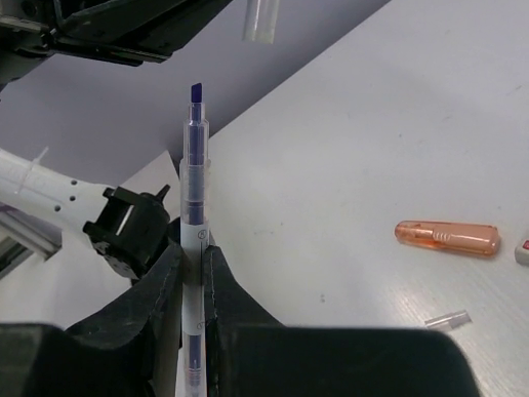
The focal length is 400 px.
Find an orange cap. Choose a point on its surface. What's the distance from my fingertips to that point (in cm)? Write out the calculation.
Where the fingertips would meet: at (194, 257), depth ≈ 14.9 cm
Orange cap: at (461, 238), depth ≈ 34.8 cm
Ahead = object depth − fingertip depth = 34.8 − 14.9 = 19.9 cm
Right of the fingertips ≈ 22.6 cm
Down from the fingertips ≈ 1.0 cm
Straight-line distance = √(ahead² + right² + down²) = √(19.9² + 22.6² + 1.0²) = 30.1 cm
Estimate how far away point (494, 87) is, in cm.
43.7
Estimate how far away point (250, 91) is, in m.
0.73
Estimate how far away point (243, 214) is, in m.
0.55
